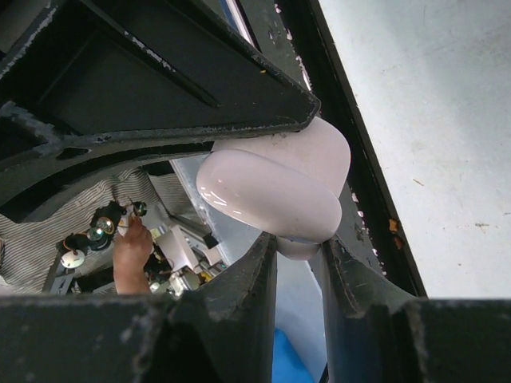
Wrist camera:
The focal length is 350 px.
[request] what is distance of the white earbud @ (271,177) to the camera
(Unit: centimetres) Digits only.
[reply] 11.0
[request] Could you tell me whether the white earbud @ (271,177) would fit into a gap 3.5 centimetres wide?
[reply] No
